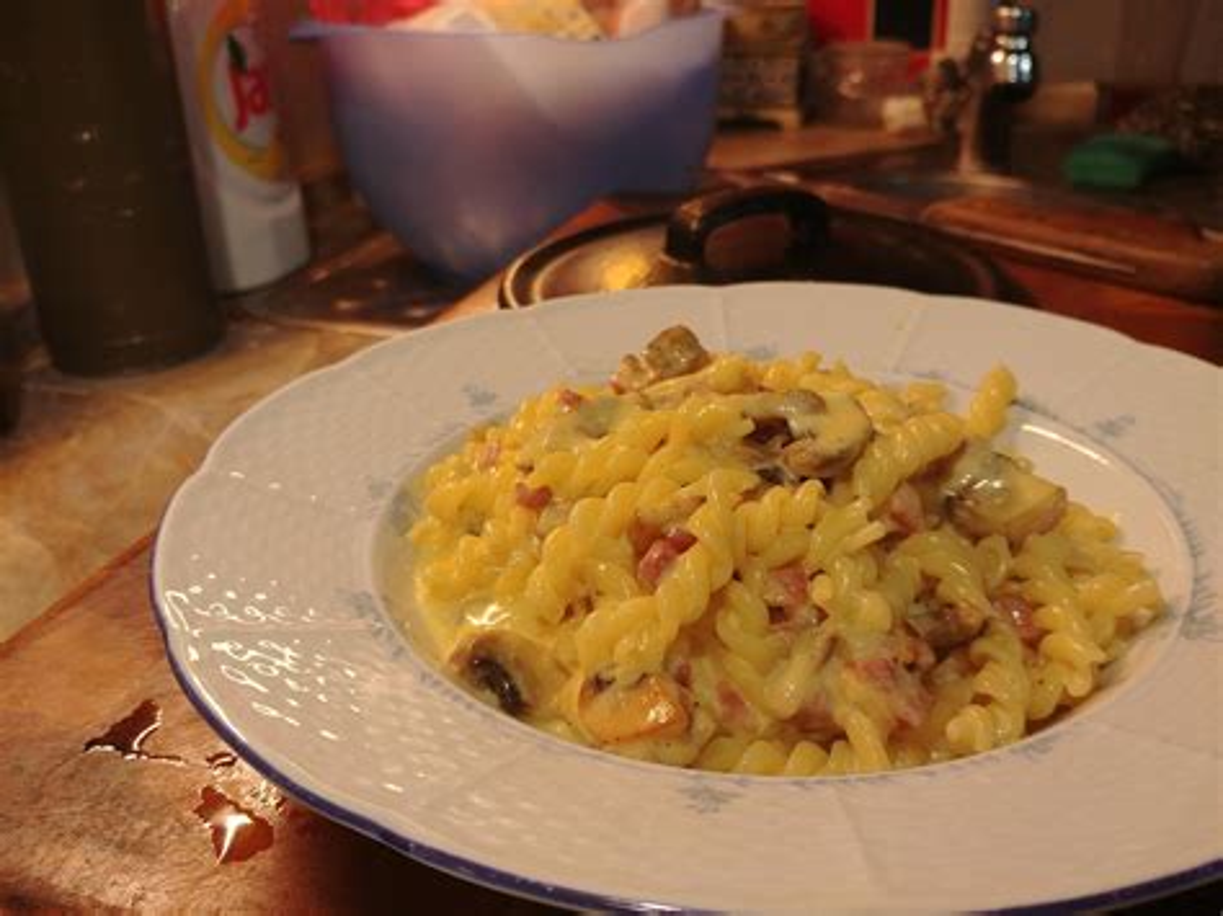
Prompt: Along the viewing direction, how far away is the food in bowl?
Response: ~46.6 centimeters

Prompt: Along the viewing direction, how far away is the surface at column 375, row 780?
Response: ~40.4 centimeters

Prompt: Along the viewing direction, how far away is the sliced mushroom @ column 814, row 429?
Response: ~47.8 centimeters

